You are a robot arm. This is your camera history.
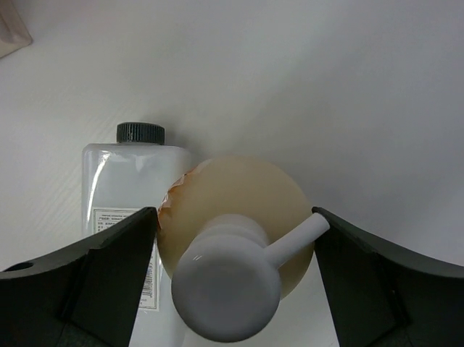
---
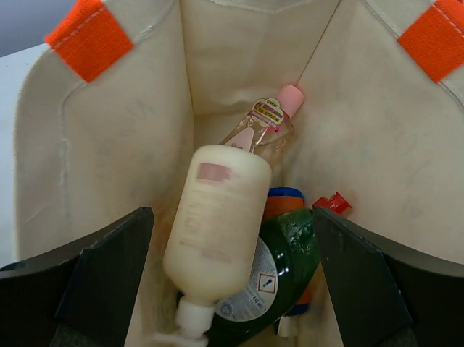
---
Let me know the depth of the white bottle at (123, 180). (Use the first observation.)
7.9 inches from the camera.
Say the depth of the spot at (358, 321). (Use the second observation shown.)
Roughly 3.7 inches.
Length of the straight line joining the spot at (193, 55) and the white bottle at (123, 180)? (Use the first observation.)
They're about 4.7 inches apart.
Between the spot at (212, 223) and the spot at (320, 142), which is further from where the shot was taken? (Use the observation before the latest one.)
The spot at (320, 142), I'd say.
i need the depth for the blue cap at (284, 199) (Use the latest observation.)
I'd say 12.8 inches.
